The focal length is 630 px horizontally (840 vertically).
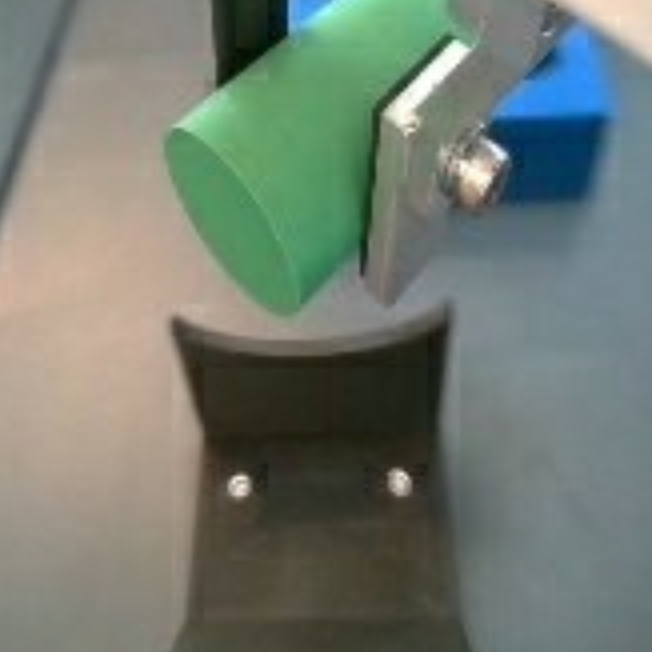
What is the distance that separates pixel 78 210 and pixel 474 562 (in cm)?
29.7

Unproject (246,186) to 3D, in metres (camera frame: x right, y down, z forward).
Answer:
(-0.015, -0.020, 0.115)

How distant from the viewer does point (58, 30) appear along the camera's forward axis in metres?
0.503

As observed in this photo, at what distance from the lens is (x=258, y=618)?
27.6cm

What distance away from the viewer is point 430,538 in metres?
0.289

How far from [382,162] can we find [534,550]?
220 mm

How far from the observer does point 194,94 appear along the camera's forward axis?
1.500 ft

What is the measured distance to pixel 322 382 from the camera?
0.290 meters

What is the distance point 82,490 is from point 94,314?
8.7 centimetres

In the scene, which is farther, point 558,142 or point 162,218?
point 162,218

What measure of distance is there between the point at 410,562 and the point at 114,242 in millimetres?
238

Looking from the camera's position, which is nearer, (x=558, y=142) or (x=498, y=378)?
(x=498, y=378)

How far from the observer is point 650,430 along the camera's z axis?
1.034 ft

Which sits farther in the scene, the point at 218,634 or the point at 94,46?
the point at 94,46

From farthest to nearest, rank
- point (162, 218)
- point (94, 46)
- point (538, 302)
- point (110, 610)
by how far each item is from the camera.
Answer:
point (94, 46)
point (162, 218)
point (538, 302)
point (110, 610)

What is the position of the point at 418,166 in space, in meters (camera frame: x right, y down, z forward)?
(0.016, -0.021, 0.110)

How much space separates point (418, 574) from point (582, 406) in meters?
0.111

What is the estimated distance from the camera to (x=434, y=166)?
0.361 feet

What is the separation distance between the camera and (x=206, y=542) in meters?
0.292

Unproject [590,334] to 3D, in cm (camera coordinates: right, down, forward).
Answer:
(14.1, 0.3, 34.2)

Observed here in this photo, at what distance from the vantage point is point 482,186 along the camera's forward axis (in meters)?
0.107

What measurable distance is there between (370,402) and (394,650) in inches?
3.34

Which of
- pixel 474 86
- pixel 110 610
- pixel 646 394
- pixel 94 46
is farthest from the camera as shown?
pixel 94 46
